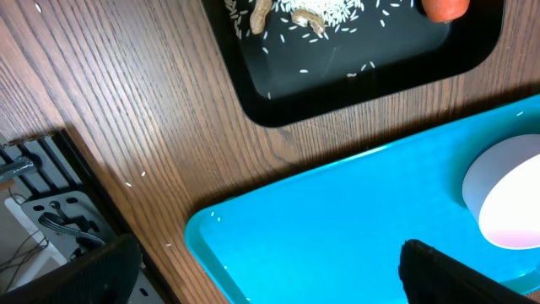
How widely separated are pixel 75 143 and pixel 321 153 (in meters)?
0.238

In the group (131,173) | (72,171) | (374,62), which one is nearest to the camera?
(374,62)

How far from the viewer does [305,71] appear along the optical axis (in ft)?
0.761

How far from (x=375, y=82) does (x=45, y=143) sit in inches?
11.59

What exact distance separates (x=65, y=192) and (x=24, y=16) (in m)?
0.152

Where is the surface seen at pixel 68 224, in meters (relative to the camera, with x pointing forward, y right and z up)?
(0.278, -0.207, -0.073)

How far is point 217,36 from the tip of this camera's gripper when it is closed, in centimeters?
15.6

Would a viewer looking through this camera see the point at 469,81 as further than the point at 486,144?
No

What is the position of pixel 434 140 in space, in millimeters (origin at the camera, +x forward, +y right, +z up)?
(269, 161, 12)

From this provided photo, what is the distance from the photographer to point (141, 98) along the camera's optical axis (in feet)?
0.797

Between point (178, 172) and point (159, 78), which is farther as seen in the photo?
point (178, 172)

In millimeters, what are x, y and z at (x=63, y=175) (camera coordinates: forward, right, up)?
(255, -195, -21)

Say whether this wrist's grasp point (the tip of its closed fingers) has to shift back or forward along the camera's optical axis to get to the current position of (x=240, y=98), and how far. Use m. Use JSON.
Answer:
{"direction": "forward", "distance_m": 0.118}

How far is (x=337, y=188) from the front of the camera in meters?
0.294

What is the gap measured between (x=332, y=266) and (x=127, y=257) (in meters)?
0.313

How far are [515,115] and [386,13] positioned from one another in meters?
0.167

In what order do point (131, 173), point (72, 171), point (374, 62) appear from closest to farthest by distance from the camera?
point (374, 62) → point (72, 171) → point (131, 173)

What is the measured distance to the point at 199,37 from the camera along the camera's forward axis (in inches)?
8.68

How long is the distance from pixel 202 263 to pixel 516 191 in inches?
12.81

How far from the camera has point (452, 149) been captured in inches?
10.82

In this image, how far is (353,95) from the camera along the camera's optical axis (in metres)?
0.229

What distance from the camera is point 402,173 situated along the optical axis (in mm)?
287

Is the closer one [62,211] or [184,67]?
[184,67]

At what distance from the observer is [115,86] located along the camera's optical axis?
0.237m

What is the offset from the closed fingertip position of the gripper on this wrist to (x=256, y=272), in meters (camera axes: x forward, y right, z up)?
(0.258, -0.018, -0.121)

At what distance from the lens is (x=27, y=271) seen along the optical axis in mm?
313

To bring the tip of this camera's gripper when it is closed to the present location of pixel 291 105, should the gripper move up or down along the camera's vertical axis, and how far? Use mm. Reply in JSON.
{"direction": "up", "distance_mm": 75}
